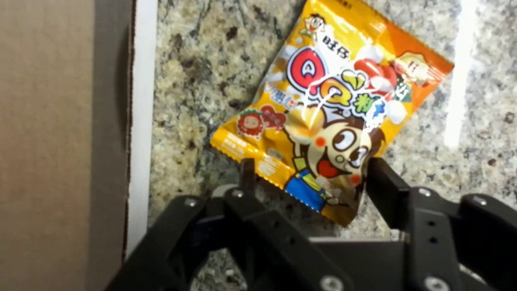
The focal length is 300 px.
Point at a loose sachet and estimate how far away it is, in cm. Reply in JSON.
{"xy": [323, 109], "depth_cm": 14.9}
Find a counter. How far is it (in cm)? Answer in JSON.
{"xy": [197, 73], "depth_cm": 17.6}
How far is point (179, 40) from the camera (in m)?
0.174
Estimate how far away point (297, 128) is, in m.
0.152
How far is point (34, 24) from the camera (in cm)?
17.0
